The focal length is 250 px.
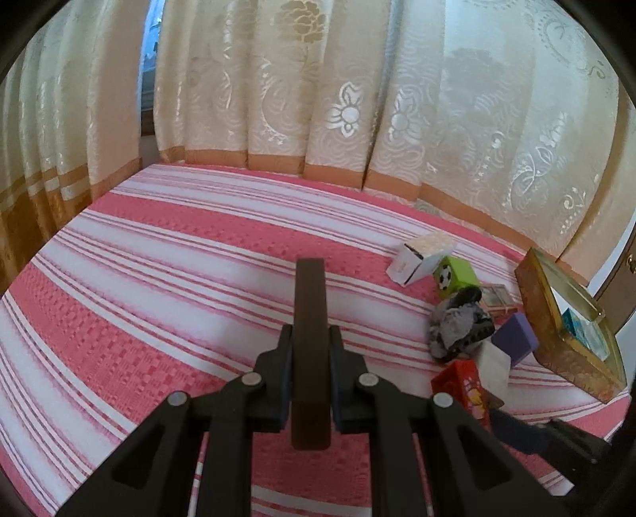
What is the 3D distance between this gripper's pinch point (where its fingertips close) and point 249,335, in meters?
0.051

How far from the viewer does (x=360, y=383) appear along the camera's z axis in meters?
0.075

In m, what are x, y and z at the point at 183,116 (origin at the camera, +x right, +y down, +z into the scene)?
(-0.217, -0.265, 0.311)

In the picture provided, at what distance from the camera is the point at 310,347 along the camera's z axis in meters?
0.103

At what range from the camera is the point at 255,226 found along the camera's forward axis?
253 millimetres

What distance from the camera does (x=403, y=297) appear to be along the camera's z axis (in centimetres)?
20.9

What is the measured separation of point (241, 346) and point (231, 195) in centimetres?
21.7

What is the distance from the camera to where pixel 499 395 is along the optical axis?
4.73 inches

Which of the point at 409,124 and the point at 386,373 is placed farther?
the point at 409,124

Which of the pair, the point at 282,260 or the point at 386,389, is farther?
the point at 282,260

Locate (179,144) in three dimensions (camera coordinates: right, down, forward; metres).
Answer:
(-0.240, -0.231, 0.351)

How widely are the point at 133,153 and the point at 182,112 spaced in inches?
4.65

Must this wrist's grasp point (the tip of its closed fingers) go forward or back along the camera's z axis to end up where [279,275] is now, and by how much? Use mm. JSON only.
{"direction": "forward", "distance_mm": 75}

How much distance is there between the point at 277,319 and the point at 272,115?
0.991 ft

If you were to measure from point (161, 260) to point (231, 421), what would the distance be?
18.4 centimetres

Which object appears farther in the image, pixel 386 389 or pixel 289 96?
pixel 289 96

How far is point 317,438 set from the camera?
8.5cm

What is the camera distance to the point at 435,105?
0.795 feet

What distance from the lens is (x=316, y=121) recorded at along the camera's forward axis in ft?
0.985

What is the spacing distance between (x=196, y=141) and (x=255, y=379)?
1.350 feet

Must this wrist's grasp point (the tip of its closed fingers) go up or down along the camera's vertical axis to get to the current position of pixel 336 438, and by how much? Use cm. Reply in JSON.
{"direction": "down", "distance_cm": 6.1}

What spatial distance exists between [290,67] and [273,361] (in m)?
0.361

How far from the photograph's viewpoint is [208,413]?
0.216 feet

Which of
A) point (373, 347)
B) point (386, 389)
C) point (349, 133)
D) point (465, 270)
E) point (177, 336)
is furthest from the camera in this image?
point (349, 133)

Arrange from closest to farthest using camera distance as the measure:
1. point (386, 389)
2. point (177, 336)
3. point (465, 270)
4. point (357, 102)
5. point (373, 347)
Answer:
point (386, 389), point (177, 336), point (373, 347), point (465, 270), point (357, 102)

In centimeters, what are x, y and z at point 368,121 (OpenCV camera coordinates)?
(8.0, -21.0, 28.6)

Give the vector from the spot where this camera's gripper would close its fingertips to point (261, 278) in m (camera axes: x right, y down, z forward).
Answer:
(-0.041, -0.029, 0.068)
